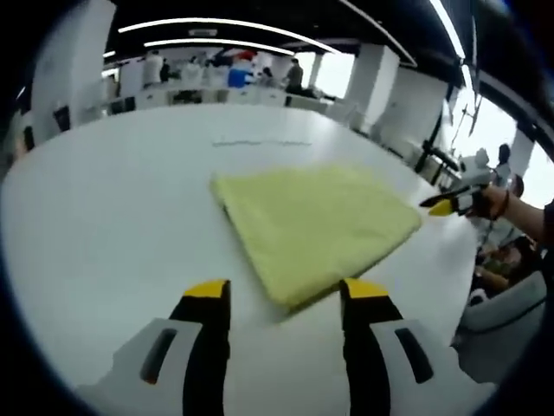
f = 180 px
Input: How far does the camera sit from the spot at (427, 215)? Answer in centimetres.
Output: Roughly 35.6 cm.
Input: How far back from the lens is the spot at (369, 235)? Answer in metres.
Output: About 0.256 m from the camera.
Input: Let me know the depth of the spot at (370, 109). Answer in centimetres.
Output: About 347.5 cm.
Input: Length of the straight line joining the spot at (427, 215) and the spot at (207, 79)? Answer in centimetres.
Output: Just about 249.6 cm.
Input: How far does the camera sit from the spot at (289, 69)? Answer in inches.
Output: I'd say 155.6 in.
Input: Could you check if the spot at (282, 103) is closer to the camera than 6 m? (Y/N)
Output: Y
